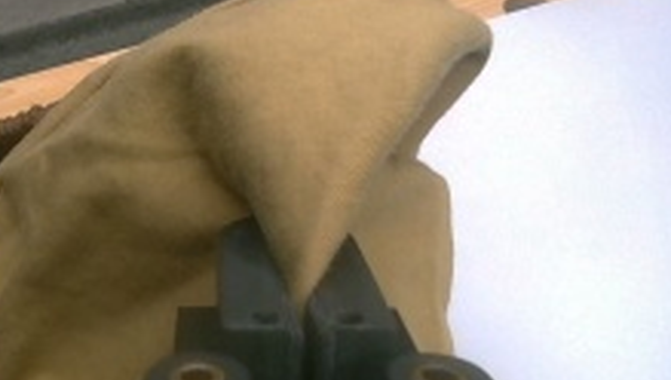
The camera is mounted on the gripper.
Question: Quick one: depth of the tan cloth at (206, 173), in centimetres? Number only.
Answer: 12

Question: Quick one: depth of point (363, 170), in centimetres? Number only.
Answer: 10

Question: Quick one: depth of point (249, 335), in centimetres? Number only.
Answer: 8

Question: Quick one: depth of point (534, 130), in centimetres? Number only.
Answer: 47

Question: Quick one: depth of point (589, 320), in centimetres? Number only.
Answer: 38

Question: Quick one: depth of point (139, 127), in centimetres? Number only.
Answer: 12

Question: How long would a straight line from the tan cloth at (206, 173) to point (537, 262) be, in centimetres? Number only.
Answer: 31

